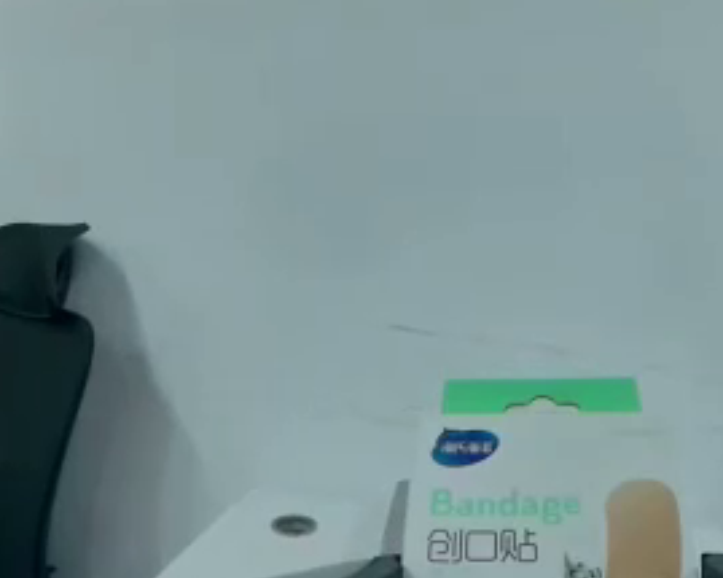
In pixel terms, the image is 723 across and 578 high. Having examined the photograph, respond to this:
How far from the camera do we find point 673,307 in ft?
1.98

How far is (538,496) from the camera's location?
7.8 centimetres

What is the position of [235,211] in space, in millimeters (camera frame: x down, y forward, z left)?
(-135, 773, 222)

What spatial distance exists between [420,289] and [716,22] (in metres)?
0.95

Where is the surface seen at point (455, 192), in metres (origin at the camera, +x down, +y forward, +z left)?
(-0.170, 0.705, -0.152)

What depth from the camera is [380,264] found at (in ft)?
2.34

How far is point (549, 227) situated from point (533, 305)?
0.14 metres

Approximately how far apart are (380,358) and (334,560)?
0.32 meters

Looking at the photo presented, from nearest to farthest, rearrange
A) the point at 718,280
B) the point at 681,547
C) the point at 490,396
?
the point at 681,547 → the point at 490,396 → the point at 718,280

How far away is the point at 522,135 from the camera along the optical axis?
2.284ft

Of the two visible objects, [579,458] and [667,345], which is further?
[667,345]

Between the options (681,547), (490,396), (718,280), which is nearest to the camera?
(681,547)

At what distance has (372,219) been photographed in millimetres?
725

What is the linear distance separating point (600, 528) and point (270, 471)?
0.73 m

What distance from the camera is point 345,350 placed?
0.71 metres

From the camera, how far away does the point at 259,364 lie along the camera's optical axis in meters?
0.74

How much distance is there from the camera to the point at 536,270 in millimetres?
664

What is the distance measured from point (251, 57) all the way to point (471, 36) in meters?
0.41

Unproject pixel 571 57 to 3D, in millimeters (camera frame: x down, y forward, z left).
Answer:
(-479, 699, -361)

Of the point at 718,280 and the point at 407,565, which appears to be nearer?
the point at 407,565

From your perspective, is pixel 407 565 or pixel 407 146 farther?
pixel 407 146

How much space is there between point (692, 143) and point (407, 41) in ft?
1.97

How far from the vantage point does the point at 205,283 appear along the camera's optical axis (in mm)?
770
